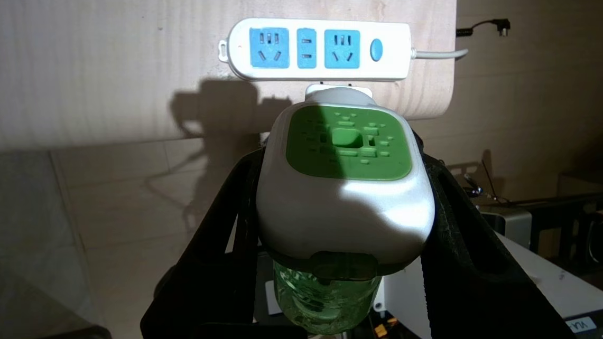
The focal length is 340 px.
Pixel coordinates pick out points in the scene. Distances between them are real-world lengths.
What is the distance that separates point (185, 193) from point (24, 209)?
47.3cm

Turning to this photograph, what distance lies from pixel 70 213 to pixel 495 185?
1507 millimetres

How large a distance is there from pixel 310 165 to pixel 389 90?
0.304 meters

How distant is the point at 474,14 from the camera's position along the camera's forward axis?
109.7 centimetres

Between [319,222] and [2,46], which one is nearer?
[319,222]

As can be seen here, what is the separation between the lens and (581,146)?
4.360 ft

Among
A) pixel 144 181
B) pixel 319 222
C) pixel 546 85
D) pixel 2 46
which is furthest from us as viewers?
pixel 546 85

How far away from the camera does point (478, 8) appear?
109.2 centimetres

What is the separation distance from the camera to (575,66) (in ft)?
3.980

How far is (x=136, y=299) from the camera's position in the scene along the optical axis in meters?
1.210

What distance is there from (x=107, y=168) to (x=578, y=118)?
1680 mm

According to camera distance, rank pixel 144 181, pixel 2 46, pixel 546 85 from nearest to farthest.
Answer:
pixel 2 46
pixel 144 181
pixel 546 85

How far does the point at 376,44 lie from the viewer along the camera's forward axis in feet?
1.050

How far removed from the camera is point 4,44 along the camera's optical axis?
295 millimetres

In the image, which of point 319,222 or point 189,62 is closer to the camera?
point 319,222

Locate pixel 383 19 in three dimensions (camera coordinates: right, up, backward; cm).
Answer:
(8.3, 15.1, -34.4)

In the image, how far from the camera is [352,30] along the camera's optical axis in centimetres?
31.5

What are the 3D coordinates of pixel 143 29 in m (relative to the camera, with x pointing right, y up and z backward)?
(-0.142, 0.126, -0.312)

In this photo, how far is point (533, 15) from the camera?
1126 millimetres

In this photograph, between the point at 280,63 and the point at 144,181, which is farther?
the point at 144,181

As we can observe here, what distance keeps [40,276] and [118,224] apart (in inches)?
12.50

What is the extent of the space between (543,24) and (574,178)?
0.612 m

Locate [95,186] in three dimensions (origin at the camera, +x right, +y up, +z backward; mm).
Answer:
(-628, -53, -1058)
